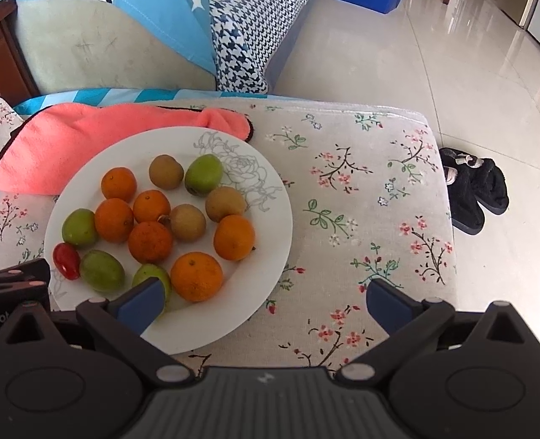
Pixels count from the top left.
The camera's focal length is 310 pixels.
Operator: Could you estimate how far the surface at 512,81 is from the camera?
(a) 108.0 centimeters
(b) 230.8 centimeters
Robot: a
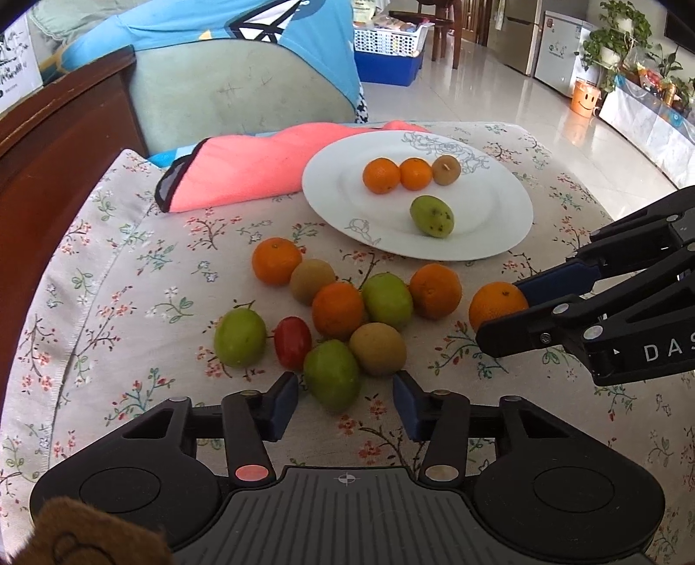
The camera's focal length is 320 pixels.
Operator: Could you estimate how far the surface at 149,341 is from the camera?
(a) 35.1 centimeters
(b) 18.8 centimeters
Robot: b
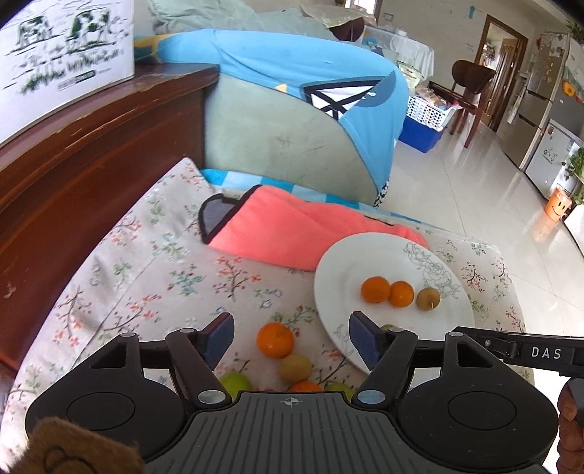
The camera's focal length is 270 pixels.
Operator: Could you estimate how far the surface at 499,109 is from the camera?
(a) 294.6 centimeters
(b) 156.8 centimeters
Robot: a
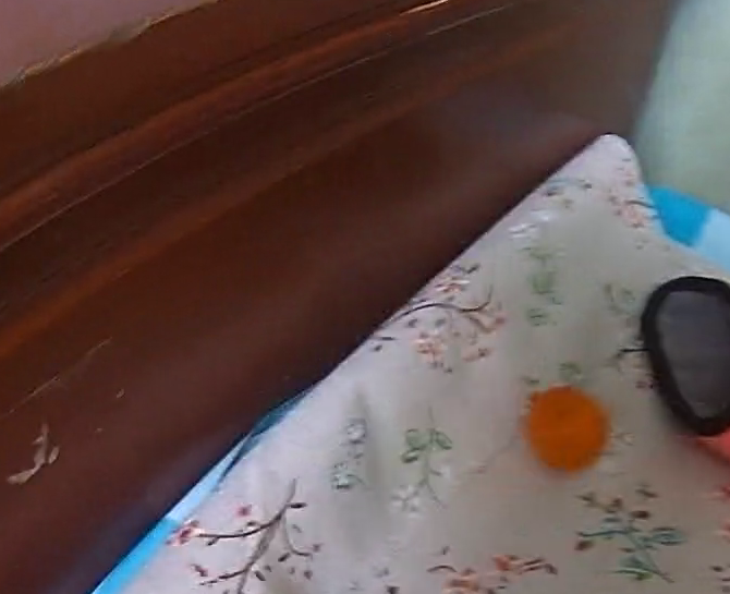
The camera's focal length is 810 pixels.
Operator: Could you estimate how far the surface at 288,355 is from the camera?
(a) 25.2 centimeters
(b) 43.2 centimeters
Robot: a
